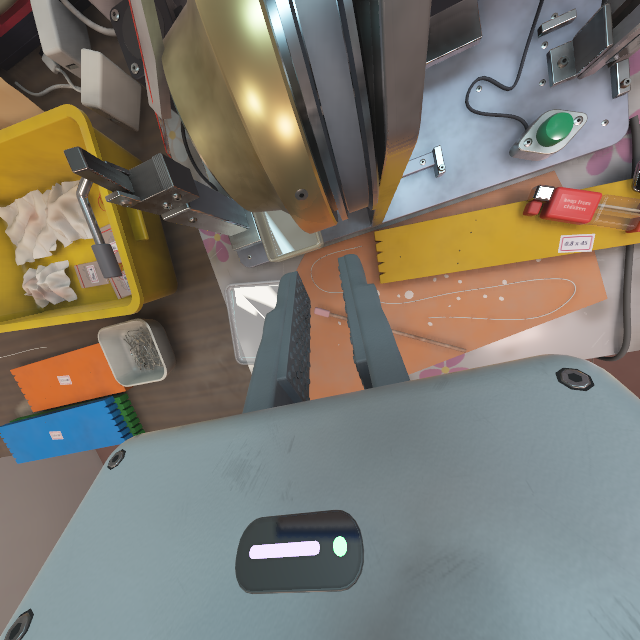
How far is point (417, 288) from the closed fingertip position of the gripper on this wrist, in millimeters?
137

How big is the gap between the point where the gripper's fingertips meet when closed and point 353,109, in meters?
0.078

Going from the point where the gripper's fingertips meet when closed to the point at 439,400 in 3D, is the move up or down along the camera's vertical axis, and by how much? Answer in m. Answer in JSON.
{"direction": "down", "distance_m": 0.046}

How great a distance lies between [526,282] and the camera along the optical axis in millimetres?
220

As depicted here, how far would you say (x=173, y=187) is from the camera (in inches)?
5.20

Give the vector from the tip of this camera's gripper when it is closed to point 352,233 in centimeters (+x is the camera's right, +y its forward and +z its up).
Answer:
(3.1, 9.0, 5.5)

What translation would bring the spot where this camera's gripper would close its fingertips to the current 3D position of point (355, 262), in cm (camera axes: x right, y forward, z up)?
(1.6, -3.1, -0.4)

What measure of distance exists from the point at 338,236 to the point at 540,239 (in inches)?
6.85

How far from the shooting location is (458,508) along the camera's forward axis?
0.102ft

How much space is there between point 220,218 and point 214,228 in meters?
0.020

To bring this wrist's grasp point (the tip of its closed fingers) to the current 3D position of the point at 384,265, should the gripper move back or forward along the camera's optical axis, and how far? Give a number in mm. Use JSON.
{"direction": "forward", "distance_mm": 83}

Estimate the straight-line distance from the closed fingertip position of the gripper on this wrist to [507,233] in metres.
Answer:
0.177

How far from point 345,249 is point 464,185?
0.117 meters

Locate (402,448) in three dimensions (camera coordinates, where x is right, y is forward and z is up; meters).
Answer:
(0.014, 0.038, -0.021)

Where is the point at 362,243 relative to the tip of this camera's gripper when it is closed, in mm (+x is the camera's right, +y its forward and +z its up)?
(42, 96, 47)

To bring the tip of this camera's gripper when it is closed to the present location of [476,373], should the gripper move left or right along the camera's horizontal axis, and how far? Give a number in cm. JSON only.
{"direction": "right", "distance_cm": 2.8}

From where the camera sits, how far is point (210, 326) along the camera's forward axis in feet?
0.965

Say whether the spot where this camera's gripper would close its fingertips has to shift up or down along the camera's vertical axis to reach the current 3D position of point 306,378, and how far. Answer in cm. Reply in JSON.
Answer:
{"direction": "down", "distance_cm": 5.6}

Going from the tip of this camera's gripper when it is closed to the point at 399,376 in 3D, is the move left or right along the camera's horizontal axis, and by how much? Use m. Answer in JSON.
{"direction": "right", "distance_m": 0.019}

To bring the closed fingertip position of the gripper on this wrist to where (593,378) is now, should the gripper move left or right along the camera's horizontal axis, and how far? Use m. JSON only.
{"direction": "right", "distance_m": 0.042}
